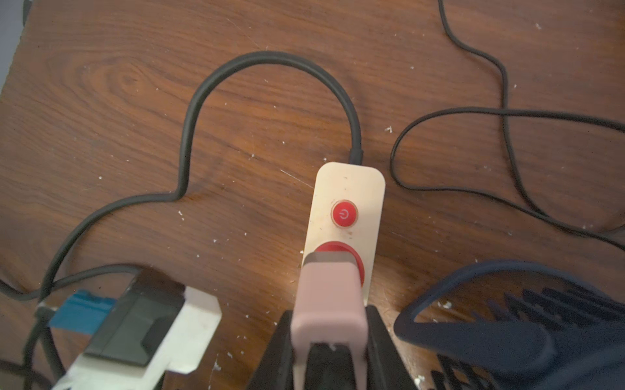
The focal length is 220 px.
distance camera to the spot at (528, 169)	147 millimeters.
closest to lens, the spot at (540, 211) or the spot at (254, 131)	The spot at (540, 211).
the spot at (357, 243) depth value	129 millimeters.
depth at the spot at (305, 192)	176 millimeters.
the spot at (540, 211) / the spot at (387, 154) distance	103 millimeters.
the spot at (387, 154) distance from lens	167 millimeters.
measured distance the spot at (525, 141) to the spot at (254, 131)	202 millimeters.
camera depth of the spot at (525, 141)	149 millimeters.
